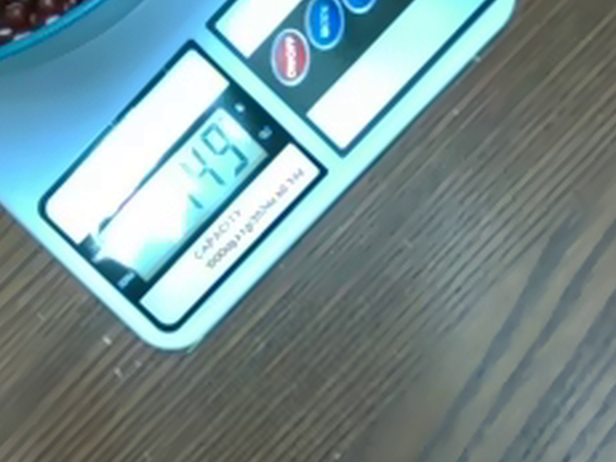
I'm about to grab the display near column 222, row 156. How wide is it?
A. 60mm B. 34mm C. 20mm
C. 20mm
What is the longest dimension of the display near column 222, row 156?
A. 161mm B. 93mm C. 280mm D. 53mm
D. 53mm
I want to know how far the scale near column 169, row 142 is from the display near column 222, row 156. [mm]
16mm
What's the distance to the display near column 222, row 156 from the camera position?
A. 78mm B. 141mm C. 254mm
C. 254mm
